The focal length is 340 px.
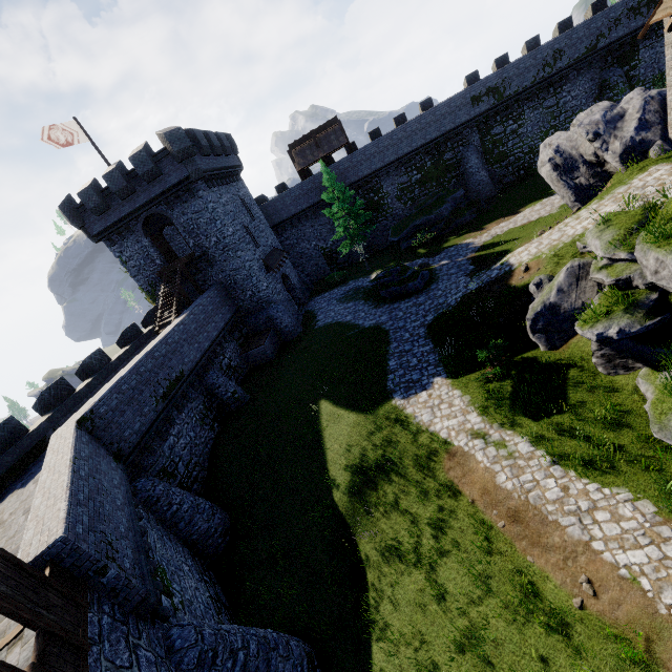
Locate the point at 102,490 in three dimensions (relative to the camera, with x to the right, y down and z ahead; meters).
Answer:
(-7.15, 4.74, 10.29)

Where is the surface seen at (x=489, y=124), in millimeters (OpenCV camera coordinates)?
(15351, -21114, 33531)

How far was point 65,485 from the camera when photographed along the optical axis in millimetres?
8719

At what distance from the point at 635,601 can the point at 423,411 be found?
8.07m

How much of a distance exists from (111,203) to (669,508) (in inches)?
1292

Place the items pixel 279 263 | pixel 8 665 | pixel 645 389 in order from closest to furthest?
pixel 8 665
pixel 645 389
pixel 279 263

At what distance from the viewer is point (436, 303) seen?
20.5m

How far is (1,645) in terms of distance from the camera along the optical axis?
6.48m

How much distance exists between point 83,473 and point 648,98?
2721 cm

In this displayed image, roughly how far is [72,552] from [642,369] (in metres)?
15.9

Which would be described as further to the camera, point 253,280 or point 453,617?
point 253,280

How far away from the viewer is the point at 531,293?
49.7 ft

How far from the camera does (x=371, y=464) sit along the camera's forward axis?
14188mm

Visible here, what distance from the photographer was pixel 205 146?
25.2m

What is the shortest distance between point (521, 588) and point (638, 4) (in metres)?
45.1

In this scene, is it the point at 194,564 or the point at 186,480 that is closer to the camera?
the point at 194,564

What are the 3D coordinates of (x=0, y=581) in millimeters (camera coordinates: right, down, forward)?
(-5374, 3928, 5383)

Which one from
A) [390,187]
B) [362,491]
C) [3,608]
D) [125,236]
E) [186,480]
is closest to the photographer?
[3,608]

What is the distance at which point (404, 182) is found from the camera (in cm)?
3641

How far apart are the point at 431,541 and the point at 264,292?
22041 millimetres

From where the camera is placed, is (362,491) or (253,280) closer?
(362,491)

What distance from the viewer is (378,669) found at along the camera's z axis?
972 centimetres

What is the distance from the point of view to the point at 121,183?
23672 mm
